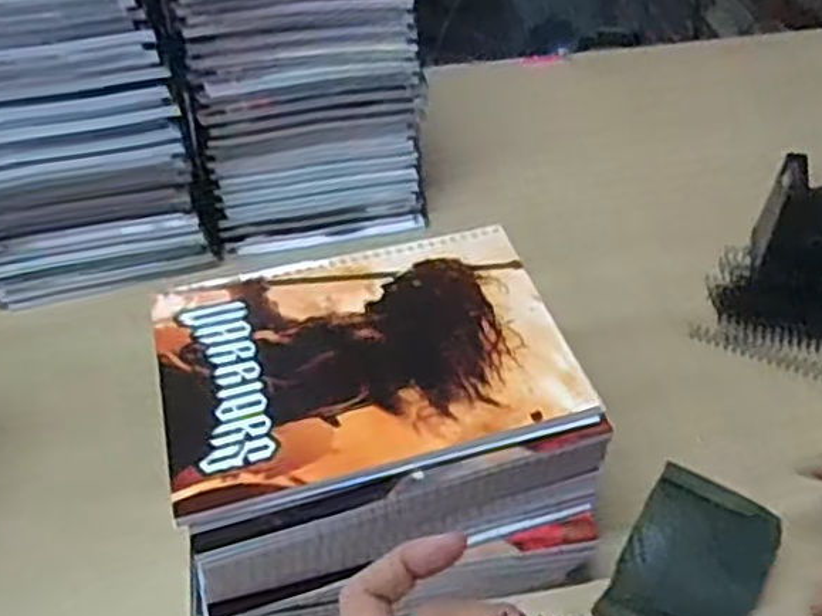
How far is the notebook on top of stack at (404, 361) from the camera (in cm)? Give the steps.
Endpoints: (164, 430), (557, 326)
Real span ≈ 20.2 cm
Apparent span = √((557 - 164)² + (430 - 326)²) = 407 px
Focal length ≈ 890 px
Depth = focal length · real span / apparent span = 890 · 20.2 / 407 = 44.2 cm
